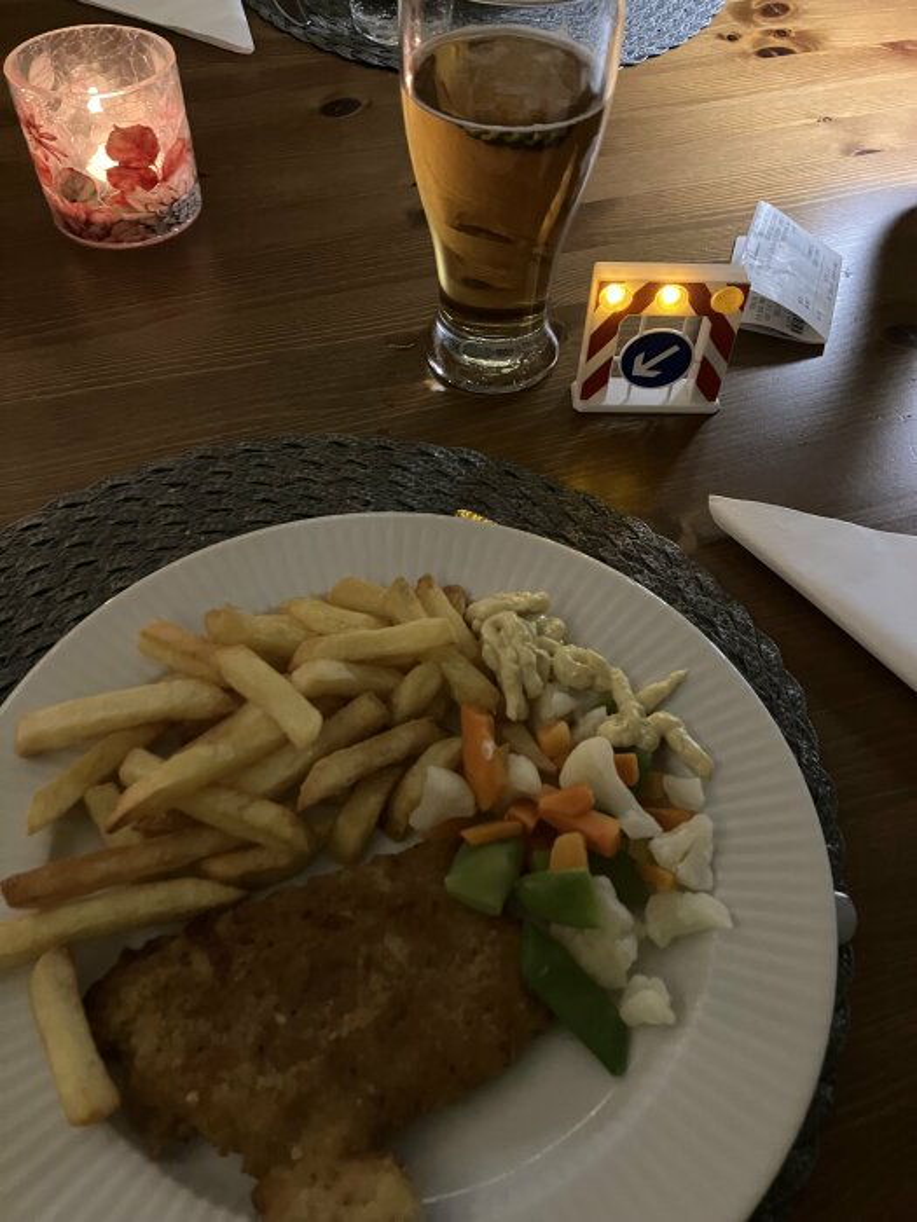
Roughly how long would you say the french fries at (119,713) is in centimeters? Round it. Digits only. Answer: 7
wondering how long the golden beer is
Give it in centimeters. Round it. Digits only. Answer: 11
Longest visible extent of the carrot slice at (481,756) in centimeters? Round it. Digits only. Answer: 3
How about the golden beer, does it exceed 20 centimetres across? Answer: No
